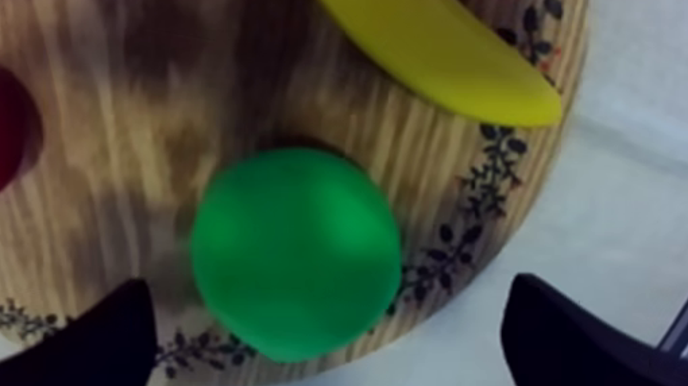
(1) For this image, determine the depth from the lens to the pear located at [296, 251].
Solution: 15.0 cm.
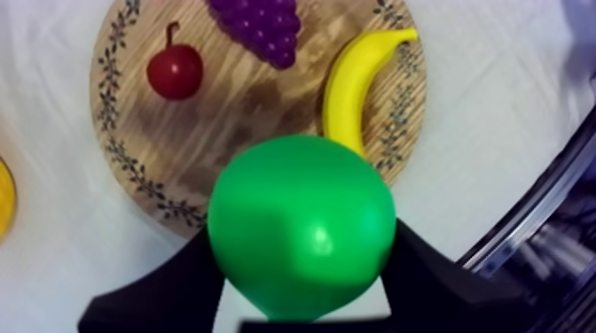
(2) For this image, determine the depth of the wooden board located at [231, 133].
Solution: 32.5 cm.
